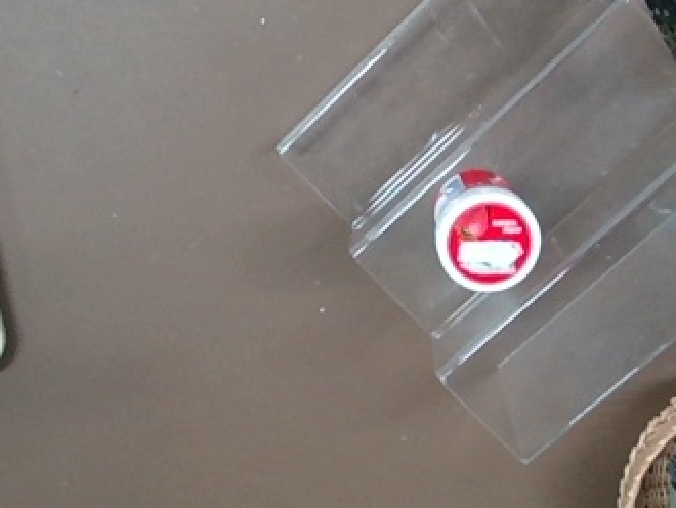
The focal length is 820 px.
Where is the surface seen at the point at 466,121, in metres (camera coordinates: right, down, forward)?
(0.087, -0.090, 0.550)

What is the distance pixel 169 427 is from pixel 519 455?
26.6cm

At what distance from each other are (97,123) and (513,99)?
28.1 centimetres

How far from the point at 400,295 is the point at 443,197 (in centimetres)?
15.3

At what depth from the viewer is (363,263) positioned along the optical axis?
558 mm

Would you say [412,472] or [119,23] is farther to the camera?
[412,472]

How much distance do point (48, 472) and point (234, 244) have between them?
0.24 metres

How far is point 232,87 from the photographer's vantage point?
558 mm

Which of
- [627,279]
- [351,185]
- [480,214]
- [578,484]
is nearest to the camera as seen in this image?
[480,214]

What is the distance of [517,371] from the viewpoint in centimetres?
57.1

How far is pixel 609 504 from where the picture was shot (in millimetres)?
631

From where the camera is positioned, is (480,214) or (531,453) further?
(531,453)

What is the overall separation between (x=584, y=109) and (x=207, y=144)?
0.852 ft

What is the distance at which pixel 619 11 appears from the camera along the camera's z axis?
1.702ft

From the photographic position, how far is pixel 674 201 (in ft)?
1.70

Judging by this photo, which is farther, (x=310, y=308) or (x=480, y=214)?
(x=310, y=308)

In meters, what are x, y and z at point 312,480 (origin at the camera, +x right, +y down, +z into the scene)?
(-0.019, 0.175, 0.636)

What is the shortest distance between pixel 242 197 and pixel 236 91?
7.3 centimetres

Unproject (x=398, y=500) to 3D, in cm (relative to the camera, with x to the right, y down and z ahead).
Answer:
(4.7, 19.4, 63.6)

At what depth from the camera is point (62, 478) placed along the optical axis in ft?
2.15

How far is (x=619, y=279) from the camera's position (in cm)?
52.6

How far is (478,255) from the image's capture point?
15.33 inches

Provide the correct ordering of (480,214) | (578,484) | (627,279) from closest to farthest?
(480,214) < (627,279) < (578,484)
